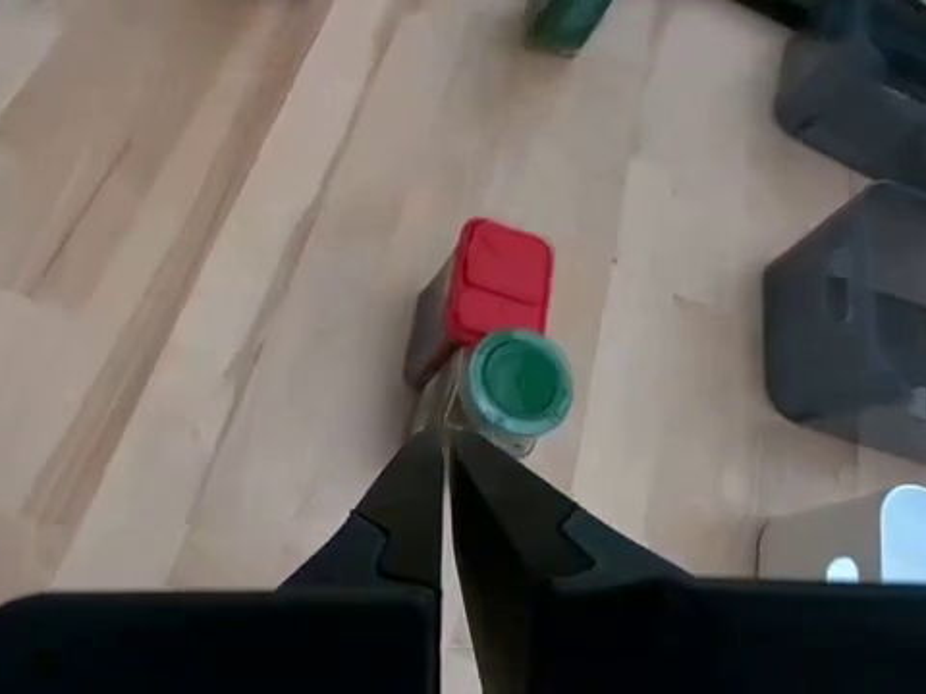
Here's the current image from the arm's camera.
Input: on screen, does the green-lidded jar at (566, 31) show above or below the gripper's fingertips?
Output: above
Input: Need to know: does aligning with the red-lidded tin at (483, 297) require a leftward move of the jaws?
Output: no
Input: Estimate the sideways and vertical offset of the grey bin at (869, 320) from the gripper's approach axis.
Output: right 26.2 centimetres / down 4.9 centimetres
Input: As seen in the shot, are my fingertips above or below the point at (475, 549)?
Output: above
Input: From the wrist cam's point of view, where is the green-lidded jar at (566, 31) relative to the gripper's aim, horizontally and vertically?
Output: right 12.6 centimetres / up 11.3 centimetres
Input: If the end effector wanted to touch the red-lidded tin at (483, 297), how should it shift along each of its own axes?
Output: right 3.9 centimetres / down 2.2 centimetres / forward 17.8 centimetres
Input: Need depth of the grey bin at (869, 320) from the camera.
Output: 34.0 centimetres
